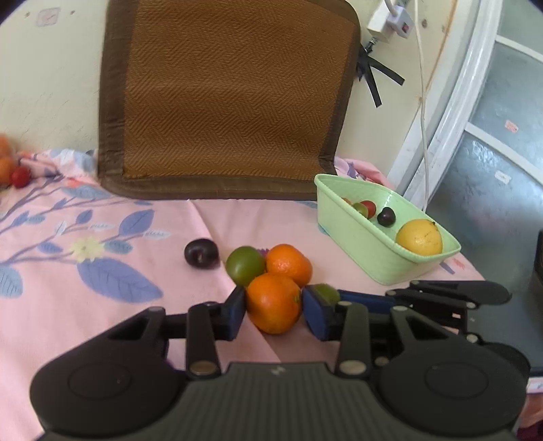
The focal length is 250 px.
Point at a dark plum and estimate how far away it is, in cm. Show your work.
Position in the image: (200, 253)
Edge pixels: (200, 238), (203, 269)
Size in pixels = √((203 - 200)² + (269 - 238)²) = 31 px
Physical size ≈ 2.4 cm
Distance = focal length × physical size / size in pixels = 250 × 2.4 / 31 = 19.4 cm
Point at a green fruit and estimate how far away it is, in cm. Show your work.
Position in the image: (244, 265)
Edge pixels: (229, 277), (260, 253)
Size in pixels = √((260 - 229)² + (277 - 253)²) = 39 px
Physical size ≈ 2.8 cm
Distance = focal length × physical size / size in pixels = 250 × 2.8 / 39 = 17.9 cm
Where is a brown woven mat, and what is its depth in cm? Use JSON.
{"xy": [230, 95], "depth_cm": 30.4}
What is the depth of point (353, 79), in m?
0.368
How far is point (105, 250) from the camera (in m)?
0.169
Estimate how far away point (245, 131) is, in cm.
35.0
